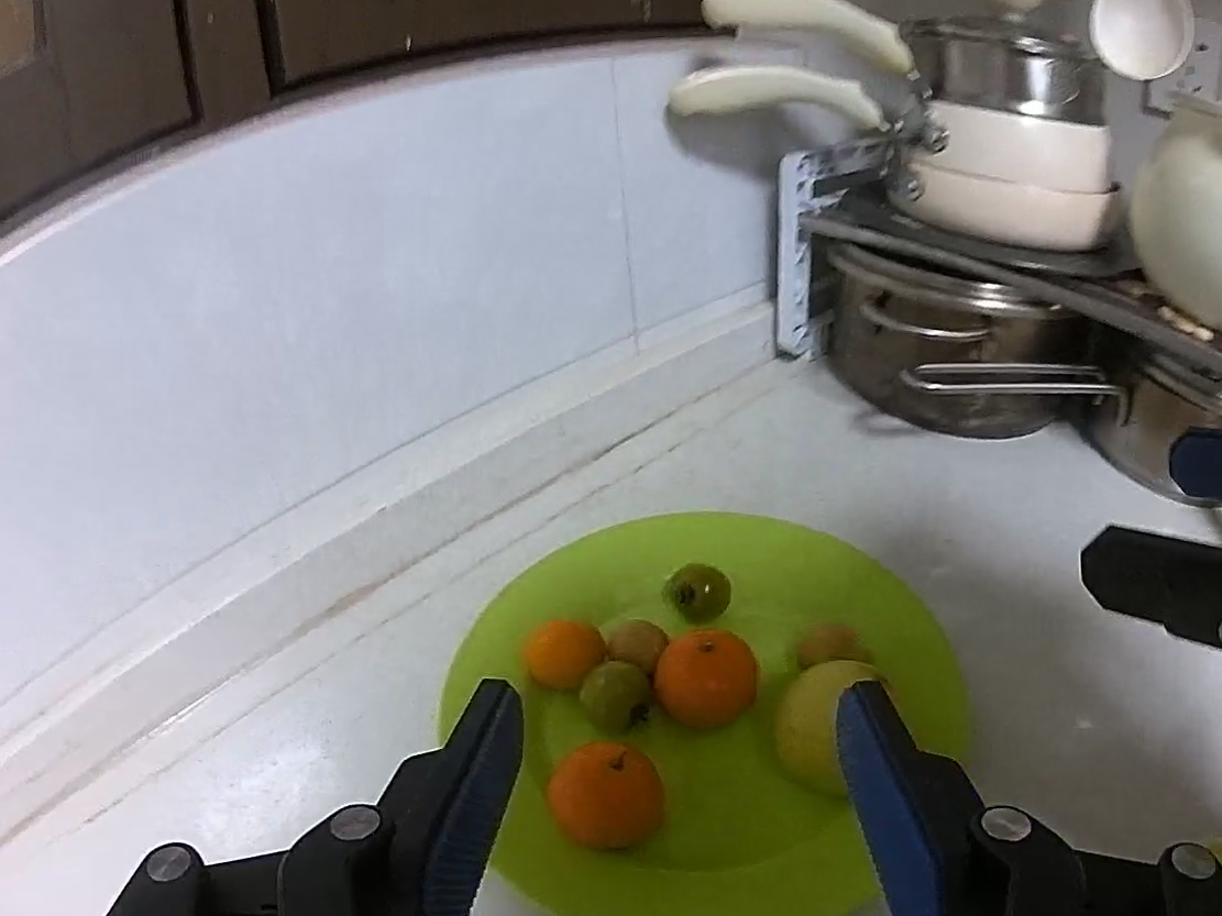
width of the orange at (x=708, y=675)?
4.1cm
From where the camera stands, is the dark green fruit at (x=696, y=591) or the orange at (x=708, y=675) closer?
the orange
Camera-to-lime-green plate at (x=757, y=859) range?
22.5cm
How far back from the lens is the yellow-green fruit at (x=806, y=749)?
22.7cm
